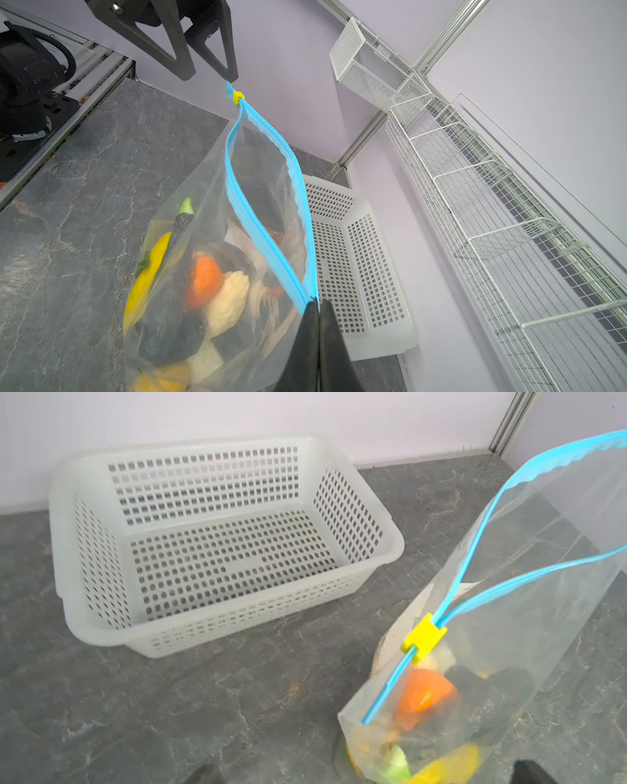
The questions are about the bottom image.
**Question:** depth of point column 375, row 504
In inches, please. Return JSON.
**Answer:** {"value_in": 18.2}

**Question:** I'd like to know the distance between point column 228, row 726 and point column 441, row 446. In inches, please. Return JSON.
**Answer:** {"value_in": 28.9}

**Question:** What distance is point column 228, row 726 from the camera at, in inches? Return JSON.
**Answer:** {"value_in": 14.9}

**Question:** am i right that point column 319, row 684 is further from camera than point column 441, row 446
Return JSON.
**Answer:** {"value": false}

